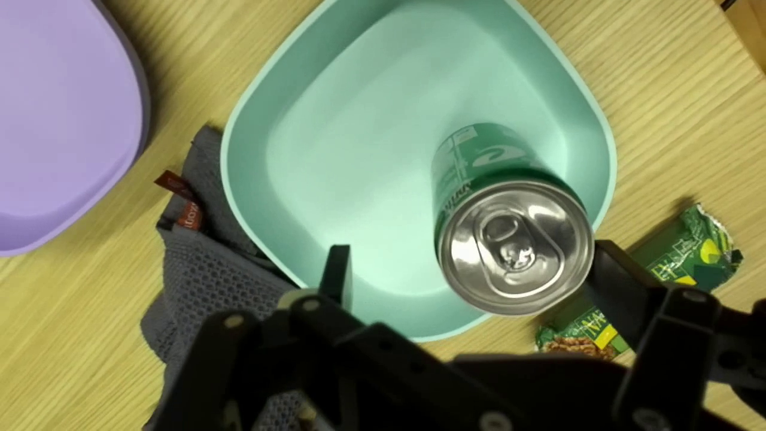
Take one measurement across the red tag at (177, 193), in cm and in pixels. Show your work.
Physical span ≈ 4.0 cm
Edge pixels: (165, 170), (197, 230)
Apparent span = √((197 - 165)² + (230 - 170)²) = 68 px
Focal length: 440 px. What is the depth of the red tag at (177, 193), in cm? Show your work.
Depth = focal length · physical span / apparent span = 440 · 4.0 / 68 = 25.9 cm
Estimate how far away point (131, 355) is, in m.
0.323
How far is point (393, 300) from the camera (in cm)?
28.6
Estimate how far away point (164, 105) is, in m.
0.255
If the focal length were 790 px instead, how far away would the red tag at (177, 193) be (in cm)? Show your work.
Depth = focal length · physical span / apparent span = 790 · 4.0 / 68 = 46.5 cm
